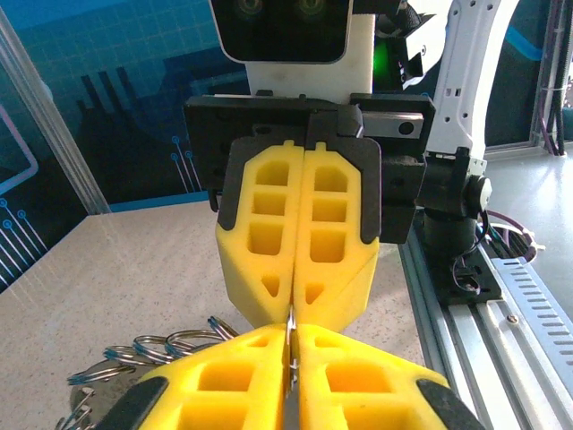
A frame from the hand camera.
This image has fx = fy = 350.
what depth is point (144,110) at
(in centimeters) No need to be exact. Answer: Roughly 76 centimeters.
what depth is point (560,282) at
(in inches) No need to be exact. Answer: Roughly 16 inches.
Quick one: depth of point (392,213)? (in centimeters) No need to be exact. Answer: Roughly 16 centimeters.
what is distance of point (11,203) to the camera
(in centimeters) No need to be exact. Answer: Roughly 69 centimeters.
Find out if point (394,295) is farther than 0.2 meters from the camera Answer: Yes.
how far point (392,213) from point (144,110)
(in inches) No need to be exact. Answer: Roughly 29 inches.
